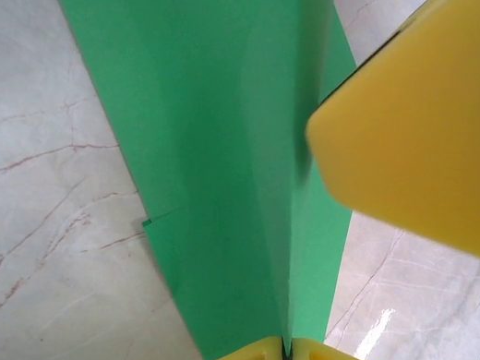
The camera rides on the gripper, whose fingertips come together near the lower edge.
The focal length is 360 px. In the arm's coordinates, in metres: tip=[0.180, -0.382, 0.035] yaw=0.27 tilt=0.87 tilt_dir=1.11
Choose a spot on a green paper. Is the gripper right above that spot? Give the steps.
Green paper: pixel (211, 86)
Where the gripper would land: (249, 348)
Offset right in the picture ≈ -0.018 m
Offset up in the picture ≈ 0.073 m
Picture right, in the arm's axes = (cos(yaw), sin(yaw)) = (cos(0.27), sin(0.27)) = (0.964, 0.267)
Picture up, in the arm's axes = (-sin(yaw), cos(yaw)) = (-0.267, 0.964)
Move = offset right × picture right + offset up × picture up = -0.018 × (0.964, 0.267) + 0.073 × (-0.267, 0.964) = (-0.037, 0.066) m
Target = tip + move = (0.180, -0.382) + (-0.037, 0.066) = (0.143, -0.316) m
Length of the move = √((-0.037)² + 0.066²) = 0.076 m
Lined up (within 0.02 m)? 0.076 ≥ 0.02, so no
